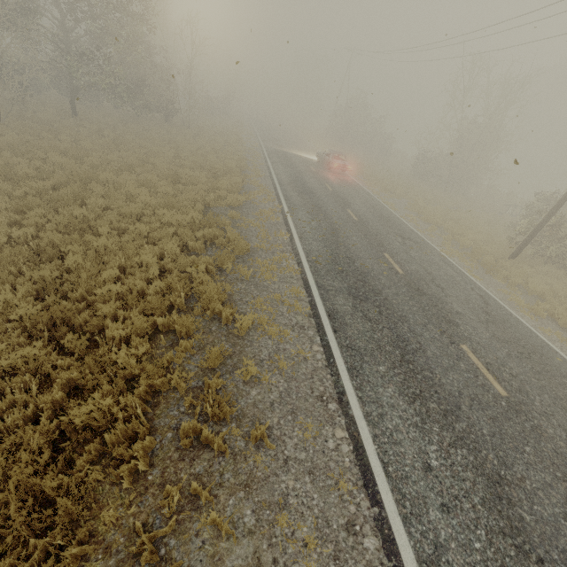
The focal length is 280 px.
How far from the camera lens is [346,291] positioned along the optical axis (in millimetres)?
8602

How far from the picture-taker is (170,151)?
1820cm

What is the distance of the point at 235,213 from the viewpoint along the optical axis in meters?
11.9

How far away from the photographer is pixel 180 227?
33.6 ft

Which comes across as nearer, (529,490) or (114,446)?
(114,446)

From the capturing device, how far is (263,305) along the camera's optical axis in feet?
24.6

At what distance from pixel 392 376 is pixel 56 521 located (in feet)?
19.1

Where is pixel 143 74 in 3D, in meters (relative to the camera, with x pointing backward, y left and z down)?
(-24.48, 12.05, -18.02)

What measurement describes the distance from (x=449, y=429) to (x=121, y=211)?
1120 centimetres

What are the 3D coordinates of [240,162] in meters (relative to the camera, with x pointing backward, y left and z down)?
(-18.25, 2.77, -7.78)

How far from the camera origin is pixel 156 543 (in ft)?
11.2

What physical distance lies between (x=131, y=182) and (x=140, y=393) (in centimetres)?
1017

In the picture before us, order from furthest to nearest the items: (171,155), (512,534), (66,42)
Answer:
(66,42), (171,155), (512,534)

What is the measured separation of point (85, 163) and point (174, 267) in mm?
9487

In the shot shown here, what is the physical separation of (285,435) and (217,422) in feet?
3.97

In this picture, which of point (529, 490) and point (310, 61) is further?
point (310, 61)

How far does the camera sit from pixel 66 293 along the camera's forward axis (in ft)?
21.9

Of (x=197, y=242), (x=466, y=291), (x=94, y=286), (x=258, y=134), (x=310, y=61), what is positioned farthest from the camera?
(x=310, y=61)

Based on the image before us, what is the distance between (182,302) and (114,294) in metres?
1.51

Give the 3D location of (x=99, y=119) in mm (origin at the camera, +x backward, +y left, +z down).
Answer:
(-21859, 14174, -12672)

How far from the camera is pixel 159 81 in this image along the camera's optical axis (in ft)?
81.6

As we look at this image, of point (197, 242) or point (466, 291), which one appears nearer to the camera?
point (197, 242)

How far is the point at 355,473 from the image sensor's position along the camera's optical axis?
4.50 metres
